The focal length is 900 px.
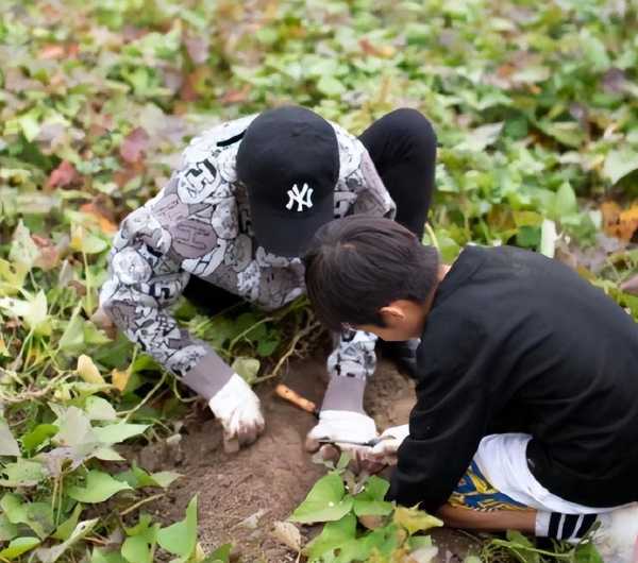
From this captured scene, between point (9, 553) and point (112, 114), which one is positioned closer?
point (9, 553)

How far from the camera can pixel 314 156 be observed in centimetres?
145

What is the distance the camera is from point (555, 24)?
3021mm

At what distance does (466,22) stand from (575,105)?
24.1 inches

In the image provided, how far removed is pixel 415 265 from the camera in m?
1.30

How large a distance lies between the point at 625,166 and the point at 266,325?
1023mm

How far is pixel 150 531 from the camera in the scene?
147cm

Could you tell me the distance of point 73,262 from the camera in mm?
2092

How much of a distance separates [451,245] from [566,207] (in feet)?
1.11

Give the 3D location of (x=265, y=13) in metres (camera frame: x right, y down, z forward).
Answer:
(-0.19, -0.94, 3.16)

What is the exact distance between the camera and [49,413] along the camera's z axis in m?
1.73

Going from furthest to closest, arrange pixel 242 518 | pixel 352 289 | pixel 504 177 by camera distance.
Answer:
pixel 504 177
pixel 242 518
pixel 352 289

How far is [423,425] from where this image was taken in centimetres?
135

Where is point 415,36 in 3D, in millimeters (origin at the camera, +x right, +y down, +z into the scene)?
(318, -810, 2988)

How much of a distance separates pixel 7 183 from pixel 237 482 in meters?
1.13

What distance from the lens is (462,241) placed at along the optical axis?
2.15 metres

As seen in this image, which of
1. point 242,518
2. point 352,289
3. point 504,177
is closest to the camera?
point 352,289

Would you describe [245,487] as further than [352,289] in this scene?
Yes

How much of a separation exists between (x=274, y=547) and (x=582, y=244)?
1076 mm

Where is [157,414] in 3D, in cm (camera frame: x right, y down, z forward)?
(-33, 27, 183)

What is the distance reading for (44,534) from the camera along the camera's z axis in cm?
146

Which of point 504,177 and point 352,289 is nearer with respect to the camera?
point 352,289

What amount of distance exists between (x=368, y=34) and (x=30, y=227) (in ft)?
4.47
